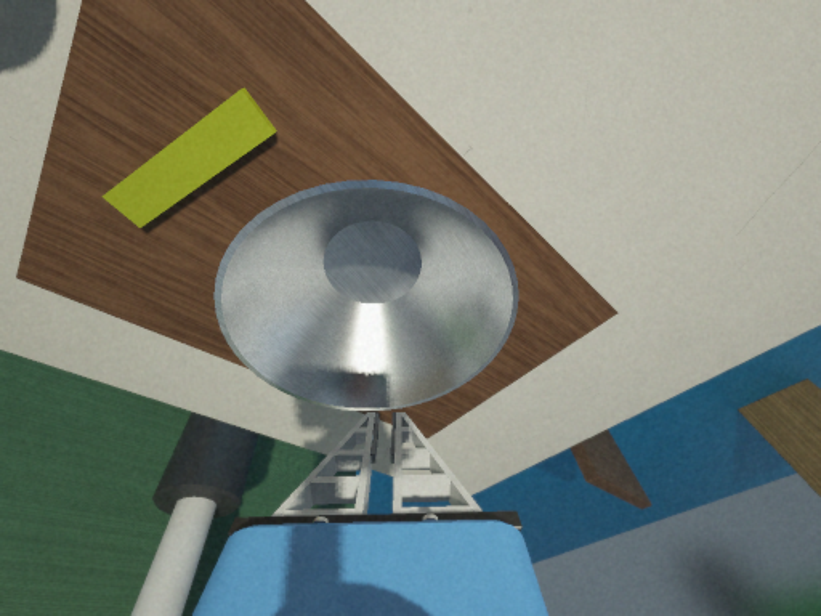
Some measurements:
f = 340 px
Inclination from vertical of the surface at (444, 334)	36°
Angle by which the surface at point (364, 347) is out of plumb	38°
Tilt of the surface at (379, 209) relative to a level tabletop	50°
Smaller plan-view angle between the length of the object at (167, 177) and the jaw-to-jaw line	29°
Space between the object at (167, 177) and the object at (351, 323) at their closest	4 cm
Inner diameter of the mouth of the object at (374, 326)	15 cm
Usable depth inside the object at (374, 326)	6 cm
